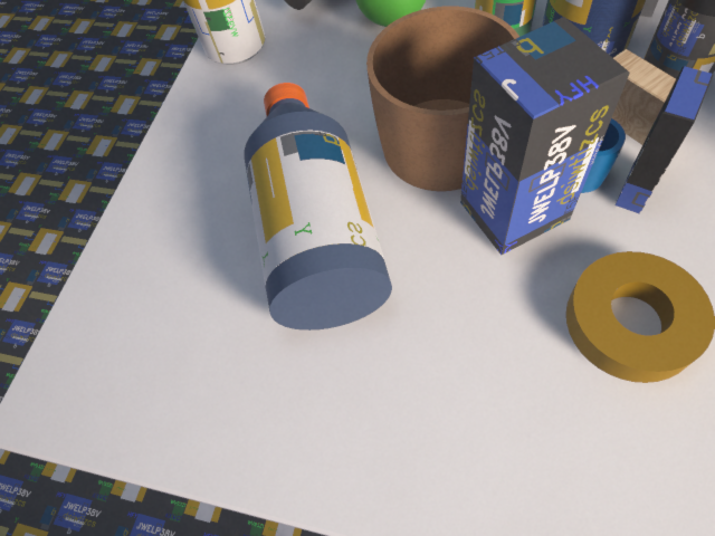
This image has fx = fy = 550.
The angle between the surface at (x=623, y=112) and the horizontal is 90°.
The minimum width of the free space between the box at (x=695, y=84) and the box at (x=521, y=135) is 3.1 centimeters.
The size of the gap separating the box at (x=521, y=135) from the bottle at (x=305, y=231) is 6.2 centimeters.
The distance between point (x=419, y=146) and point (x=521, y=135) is 8.7 centimeters.
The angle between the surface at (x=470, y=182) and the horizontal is 90°.
